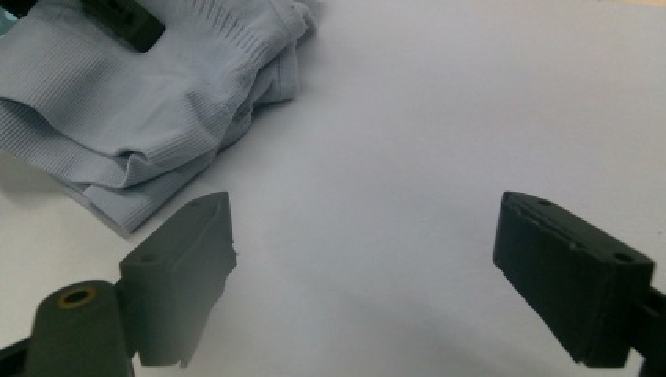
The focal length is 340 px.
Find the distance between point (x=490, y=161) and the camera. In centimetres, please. About 18.1 centimetres from the camera.
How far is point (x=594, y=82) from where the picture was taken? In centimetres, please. Roughly 22.2 centimetres.
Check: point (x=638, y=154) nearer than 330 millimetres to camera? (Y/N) Y
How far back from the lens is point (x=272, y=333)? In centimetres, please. I'd estimate 12.8 centimetres.
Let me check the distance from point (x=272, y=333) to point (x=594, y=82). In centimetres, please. They're about 24.9 centimetres apart.
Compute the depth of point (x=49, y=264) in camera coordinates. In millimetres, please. 158 millimetres.
